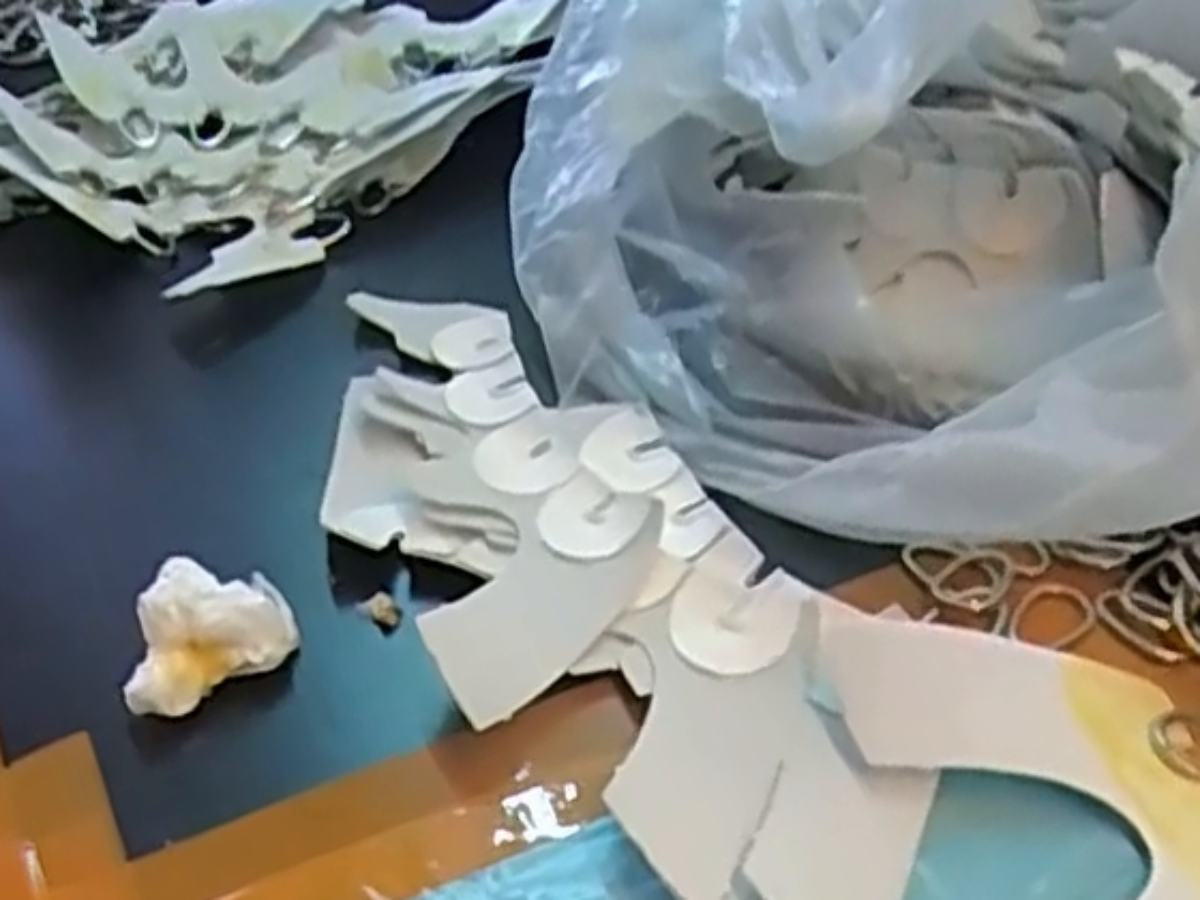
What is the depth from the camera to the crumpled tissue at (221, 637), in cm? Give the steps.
Edges: (142, 636), (300, 636)
Physical size parallel to the image plane ~ 4.4 cm
Apparent size = 300 - 142 = 158 px
Focal length ~ 1340 px
Depth = focal length * physical size / apparent size = 1340 * 4.4 / 158 = 37.3 cm
